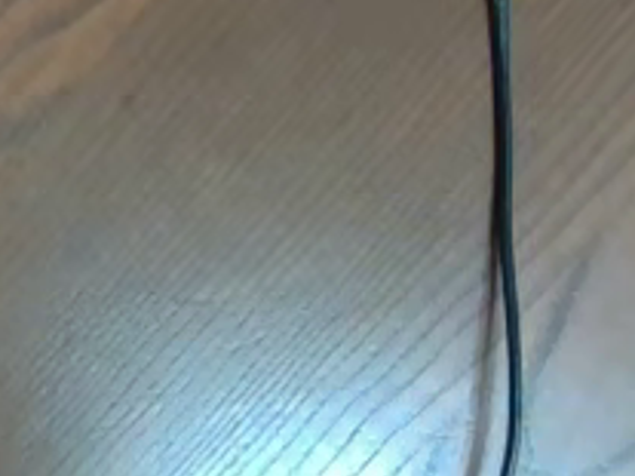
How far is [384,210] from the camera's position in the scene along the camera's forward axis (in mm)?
364

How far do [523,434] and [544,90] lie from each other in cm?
12.7

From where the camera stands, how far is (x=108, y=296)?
13.09 inches

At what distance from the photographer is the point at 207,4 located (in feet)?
1.116

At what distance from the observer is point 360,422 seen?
0.364 m

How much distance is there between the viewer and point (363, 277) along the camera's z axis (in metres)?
0.362

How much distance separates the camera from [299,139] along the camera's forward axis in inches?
13.89

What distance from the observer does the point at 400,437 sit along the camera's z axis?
369 mm

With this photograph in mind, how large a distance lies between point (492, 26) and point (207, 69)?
0.107 m

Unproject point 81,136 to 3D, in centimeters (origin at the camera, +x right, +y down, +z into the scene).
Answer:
(-8.0, -3.4, 32.8)

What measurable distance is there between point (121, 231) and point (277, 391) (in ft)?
0.260

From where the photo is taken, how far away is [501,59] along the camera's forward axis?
375 mm

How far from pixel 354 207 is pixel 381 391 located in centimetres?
6.7

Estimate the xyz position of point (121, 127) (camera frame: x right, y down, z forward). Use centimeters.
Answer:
(-6.7, -3.7, 33.2)

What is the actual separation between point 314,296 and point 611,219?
0.390 feet

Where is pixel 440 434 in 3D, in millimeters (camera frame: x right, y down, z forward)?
(43, 72, 375)

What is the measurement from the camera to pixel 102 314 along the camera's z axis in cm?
33.2

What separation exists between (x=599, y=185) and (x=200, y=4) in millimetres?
163
